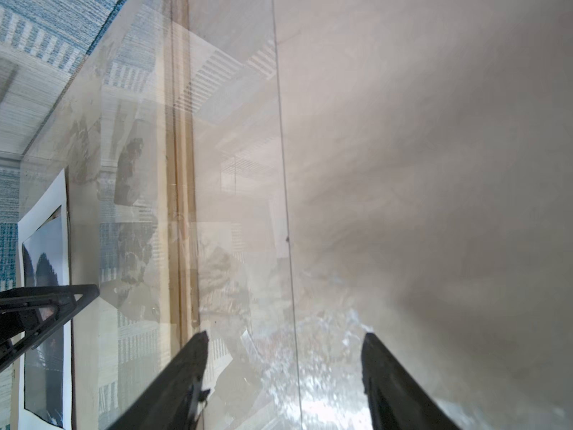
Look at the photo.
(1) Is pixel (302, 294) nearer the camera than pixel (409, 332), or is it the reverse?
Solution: Pixel (409, 332) is closest.
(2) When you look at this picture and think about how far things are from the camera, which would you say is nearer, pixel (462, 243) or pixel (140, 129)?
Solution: Pixel (462, 243) is in front.
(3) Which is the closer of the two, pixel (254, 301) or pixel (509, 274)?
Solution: Pixel (509, 274) is the nearer one.
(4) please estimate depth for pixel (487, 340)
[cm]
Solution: Around 9.4 cm.
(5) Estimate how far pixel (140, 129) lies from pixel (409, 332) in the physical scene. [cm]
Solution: Roughly 28.9 cm in a straight line.
